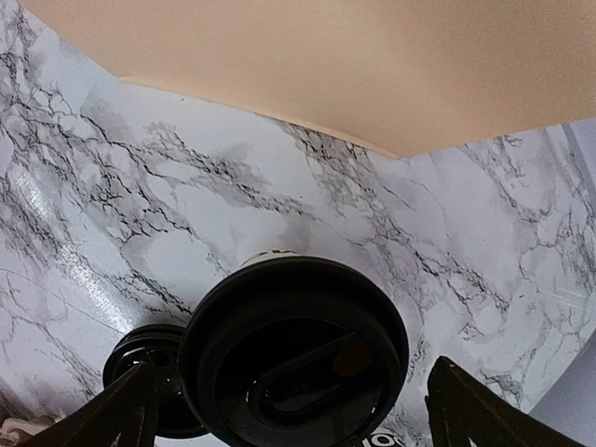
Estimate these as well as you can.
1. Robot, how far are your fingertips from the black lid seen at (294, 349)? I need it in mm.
I estimate 13 mm.
